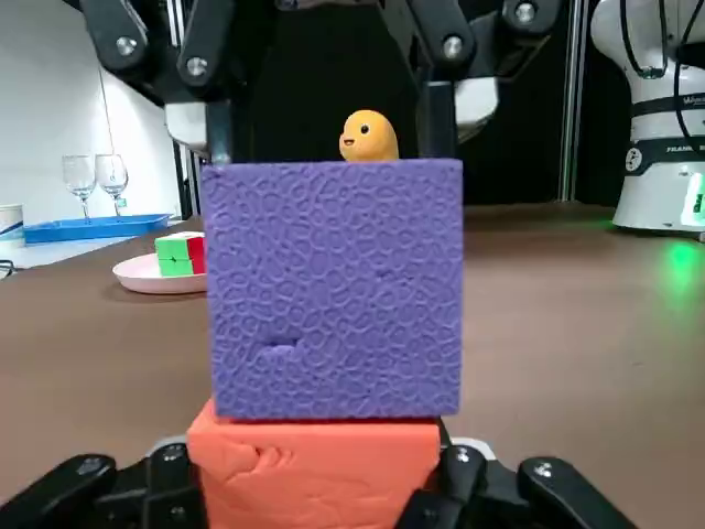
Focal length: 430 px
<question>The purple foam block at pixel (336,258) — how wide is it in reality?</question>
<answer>Around 5.4 cm across.</answer>
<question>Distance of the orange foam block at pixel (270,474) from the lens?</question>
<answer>Estimated at 10.0 cm.</answer>
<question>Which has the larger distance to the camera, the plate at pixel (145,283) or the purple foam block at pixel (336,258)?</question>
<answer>The plate, by depth.</answer>
